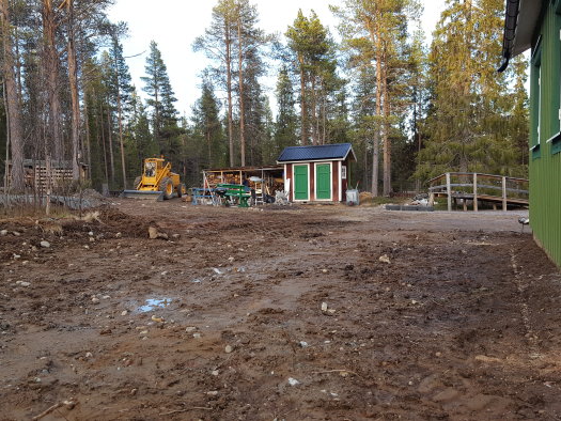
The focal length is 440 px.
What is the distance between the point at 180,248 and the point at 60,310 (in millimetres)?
3930

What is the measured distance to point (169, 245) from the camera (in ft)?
27.6

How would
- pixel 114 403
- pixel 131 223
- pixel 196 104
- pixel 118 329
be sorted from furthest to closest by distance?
pixel 196 104 → pixel 131 223 → pixel 118 329 → pixel 114 403

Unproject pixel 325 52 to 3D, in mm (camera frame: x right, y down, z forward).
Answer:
(3420, -12168, 34357)

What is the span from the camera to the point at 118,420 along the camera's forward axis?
2.15m

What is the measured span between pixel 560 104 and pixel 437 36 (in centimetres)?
2104

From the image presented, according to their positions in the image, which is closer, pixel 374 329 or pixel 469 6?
pixel 374 329

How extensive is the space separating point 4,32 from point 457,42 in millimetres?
21002

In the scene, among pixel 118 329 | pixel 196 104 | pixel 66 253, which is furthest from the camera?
pixel 196 104

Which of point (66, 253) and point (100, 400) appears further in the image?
point (66, 253)

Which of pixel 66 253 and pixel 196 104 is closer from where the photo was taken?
pixel 66 253

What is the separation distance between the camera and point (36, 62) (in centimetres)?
1585

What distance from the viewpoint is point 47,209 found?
9.48 metres

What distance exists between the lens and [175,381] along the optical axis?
2.61 m

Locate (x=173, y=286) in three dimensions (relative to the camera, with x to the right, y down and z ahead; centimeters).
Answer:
(-129, 92, 525)

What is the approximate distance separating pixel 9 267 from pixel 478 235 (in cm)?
868

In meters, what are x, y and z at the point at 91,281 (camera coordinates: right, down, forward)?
(-2.38, 0.89, 5.42)

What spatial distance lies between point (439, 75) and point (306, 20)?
41.1 ft

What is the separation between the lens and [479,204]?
21.2 m

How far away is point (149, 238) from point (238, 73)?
968 inches

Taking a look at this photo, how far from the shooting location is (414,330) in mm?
3536

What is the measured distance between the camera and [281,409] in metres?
2.29

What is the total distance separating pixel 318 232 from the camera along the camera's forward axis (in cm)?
1086
